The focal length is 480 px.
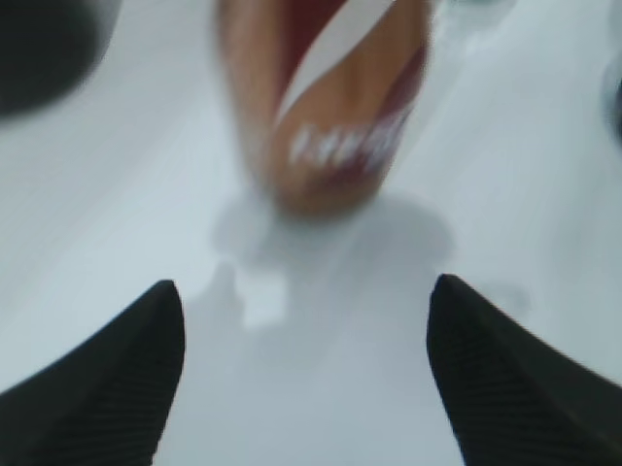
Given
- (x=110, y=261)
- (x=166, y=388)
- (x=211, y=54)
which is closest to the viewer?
(x=166, y=388)

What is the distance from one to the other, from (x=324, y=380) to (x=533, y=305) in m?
0.069

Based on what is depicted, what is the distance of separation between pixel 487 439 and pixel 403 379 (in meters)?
0.045

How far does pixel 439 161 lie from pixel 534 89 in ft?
0.209

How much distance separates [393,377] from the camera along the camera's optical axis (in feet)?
0.442

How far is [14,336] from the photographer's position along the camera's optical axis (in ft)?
0.467

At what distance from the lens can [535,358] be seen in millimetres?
82

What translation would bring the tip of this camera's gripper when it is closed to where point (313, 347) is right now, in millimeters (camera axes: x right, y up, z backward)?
(1, -13, -19)

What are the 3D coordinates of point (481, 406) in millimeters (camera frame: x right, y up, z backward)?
(32, -37, -92)

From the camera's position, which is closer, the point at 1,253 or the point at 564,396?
the point at 564,396

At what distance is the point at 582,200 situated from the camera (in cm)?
17.2

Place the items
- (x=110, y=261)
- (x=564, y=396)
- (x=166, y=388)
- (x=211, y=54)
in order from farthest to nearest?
1. (x=211, y=54)
2. (x=110, y=261)
3. (x=166, y=388)
4. (x=564, y=396)

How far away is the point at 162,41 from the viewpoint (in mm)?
228

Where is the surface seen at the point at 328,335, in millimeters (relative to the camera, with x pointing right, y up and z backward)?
(4, -36, -142)

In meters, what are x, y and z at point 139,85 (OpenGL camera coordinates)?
(-0.076, 0.056, -0.209)

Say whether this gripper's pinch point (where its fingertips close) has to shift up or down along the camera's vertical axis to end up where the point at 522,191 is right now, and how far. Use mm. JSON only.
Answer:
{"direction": "up", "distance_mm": 34}

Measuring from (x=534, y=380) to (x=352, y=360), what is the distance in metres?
0.068

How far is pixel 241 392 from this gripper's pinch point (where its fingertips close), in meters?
0.032

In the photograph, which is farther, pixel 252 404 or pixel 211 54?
pixel 211 54

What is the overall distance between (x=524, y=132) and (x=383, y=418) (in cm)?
12.7

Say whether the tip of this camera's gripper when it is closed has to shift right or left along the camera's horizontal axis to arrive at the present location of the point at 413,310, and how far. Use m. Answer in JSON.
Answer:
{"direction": "right", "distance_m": 0.032}

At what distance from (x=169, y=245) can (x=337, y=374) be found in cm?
7.1

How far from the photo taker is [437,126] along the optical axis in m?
0.192

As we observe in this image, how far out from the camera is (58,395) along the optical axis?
7.2cm

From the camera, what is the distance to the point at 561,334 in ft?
0.471

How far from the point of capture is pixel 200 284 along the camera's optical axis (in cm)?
15.1

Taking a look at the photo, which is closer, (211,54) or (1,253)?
(1,253)
